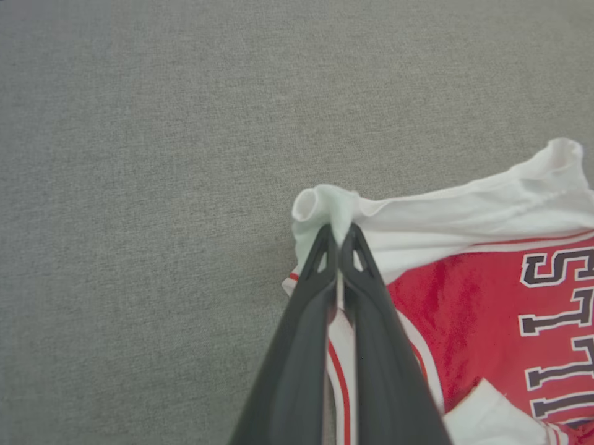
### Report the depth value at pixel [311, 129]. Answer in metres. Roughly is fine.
0.21 m

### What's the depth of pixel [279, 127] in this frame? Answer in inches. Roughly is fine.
8 in

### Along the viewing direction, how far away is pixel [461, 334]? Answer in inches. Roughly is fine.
7 in

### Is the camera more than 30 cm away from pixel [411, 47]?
No

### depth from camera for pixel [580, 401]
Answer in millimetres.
168 mm

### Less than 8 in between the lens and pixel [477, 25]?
No

